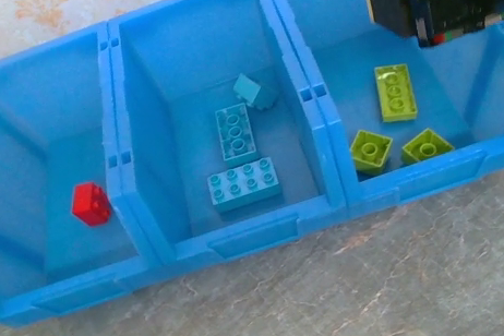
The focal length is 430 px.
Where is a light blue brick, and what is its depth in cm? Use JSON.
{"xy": [239, 150], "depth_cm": 40.9}
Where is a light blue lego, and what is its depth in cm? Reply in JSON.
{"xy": [251, 182], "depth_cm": 39.4}
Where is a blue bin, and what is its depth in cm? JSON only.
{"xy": [475, 83], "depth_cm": 36.3}
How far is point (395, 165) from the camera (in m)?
0.396
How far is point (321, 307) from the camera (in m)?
0.354
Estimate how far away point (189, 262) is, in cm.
34.7
